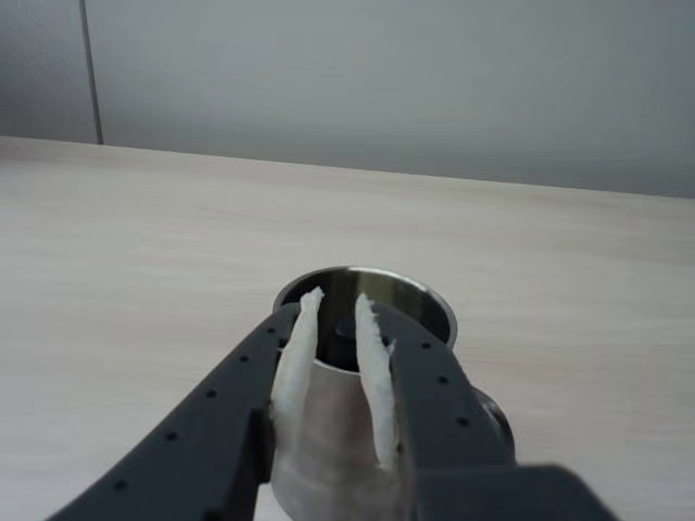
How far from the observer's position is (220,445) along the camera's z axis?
6.8 cm

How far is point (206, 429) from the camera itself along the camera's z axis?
0.236ft

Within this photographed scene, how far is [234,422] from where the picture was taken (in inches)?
2.89

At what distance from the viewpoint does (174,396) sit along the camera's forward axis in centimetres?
26.6

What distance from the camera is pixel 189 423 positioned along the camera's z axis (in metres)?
0.073

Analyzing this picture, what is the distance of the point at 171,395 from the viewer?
0.266 meters

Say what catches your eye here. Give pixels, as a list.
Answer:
- cup (369,299)
